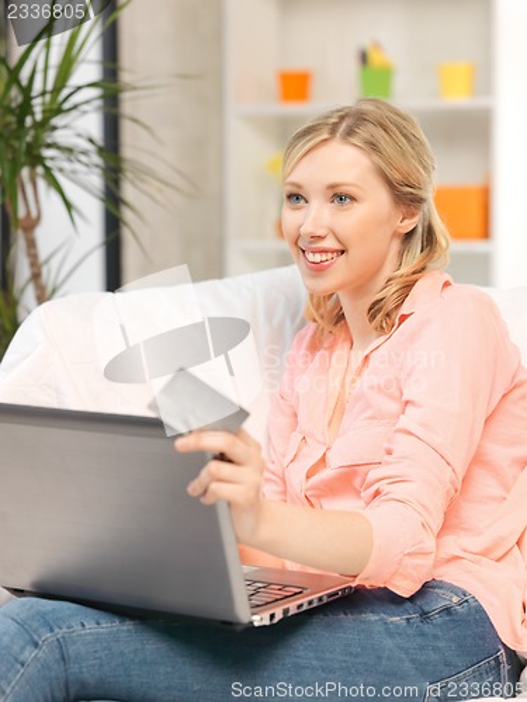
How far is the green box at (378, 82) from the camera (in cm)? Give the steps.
Opposite edges: (359, 82), (392, 82)
True size ≈ 10.0 cm
Apparent size = 392 - 359 = 33 px
Focal length ≈ 1240 px
Distance = focal length × true size / apparent size = 1240 × 10.0 / 33 = 375.8 cm
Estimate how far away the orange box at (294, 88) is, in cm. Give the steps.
Opposite edges: (277, 86), (311, 86)
True size ≈ 10.3 cm
Apparent size = 311 - 277 = 34 px
Distance = focal length × true size / apparent size = 1240 × 10.3 / 34 = 375.6 cm
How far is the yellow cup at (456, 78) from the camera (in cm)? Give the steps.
Opposite edges: (437, 79), (475, 79)
True size ≈ 11.0 cm
Apparent size = 475 - 437 = 38 px
Distance = focal length × true size / apparent size = 1240 × 11.0 / 38 = 358.9 cm
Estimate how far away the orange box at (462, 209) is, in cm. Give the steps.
Opposite edges: (462, 185), (462, 241)
True size ≈ 16.5 cm
Apparent size = 241 - 185 = 56 px
Distance = focal length × true size / apparent size = 1240 × 16.5 / 56 = 365.4 cm
